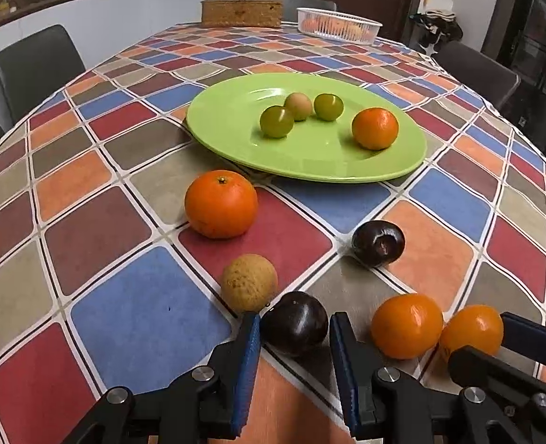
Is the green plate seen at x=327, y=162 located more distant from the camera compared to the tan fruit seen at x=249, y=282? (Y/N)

Y

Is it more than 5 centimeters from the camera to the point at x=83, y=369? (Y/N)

Y

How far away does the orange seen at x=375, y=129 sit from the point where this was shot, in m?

Approx. 0.215 meters

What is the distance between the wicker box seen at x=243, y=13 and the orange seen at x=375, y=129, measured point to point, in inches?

Approx. 31.2 inches

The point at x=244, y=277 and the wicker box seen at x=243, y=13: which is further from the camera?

The wicker box seen at x=243, y=13

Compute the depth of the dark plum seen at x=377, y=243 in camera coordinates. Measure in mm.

Approx. 143 millimeters

